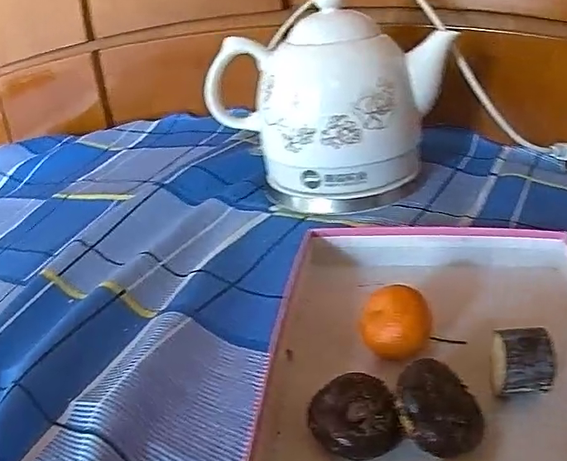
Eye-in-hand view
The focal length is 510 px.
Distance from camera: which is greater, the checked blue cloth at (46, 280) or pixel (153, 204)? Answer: Pixel (153, 204) is the farther one.
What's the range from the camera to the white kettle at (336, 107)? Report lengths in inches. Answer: 16.1 in from the camera.
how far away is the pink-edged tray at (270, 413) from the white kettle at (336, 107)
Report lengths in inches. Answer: 10.3 in
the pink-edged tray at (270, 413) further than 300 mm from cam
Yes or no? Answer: no
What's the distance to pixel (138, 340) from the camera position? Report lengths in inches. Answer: About 12.9 in from the camera.
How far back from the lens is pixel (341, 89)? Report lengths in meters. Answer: Its depth is about 0.407 m.
